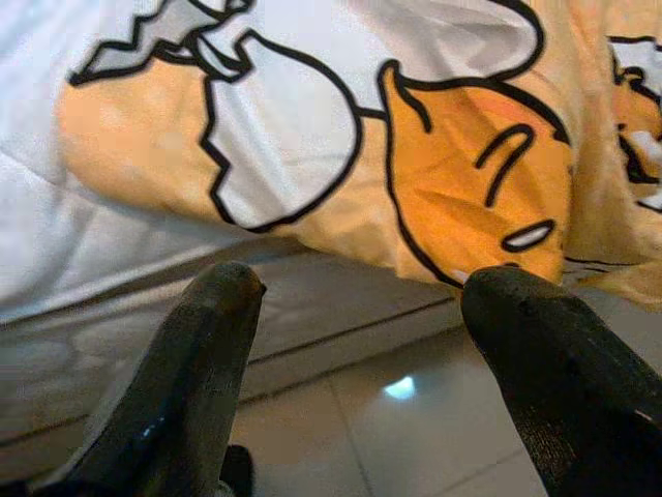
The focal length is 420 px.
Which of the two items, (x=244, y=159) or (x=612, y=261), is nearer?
(x=244, y=159)

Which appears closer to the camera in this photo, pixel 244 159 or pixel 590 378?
pixel 590 378

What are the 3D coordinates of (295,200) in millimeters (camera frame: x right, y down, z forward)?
(-21, -25, 236)

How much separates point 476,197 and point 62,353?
30.2cm

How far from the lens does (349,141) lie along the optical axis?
24.4 centimetres

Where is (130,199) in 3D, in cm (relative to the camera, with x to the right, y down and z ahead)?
(-11.1, -2.6, 23.1)

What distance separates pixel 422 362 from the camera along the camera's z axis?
787 millimetres

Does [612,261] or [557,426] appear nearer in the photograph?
[557,426]

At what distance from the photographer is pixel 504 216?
24.1cm

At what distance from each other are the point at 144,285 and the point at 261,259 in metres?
0.079

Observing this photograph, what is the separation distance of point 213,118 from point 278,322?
233 millimetres

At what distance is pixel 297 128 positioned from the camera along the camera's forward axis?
0.239 m

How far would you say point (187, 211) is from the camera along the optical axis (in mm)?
237

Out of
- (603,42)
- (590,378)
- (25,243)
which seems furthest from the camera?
(603,42)

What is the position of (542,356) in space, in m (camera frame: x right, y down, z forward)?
(0.036, 0.019, 0.072)

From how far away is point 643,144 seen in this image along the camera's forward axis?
12.40 inches

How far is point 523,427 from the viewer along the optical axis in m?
0.081

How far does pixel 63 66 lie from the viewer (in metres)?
0.232

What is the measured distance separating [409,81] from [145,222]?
17.9 centimetres

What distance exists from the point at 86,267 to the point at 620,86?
1.247 ft

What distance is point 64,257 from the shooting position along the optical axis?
0.777ft

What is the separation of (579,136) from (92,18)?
29.7cm

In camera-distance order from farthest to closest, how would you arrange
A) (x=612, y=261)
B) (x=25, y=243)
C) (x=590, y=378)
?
(x=612, y=261)
(x=25, y=243)
(x=590, y=378)
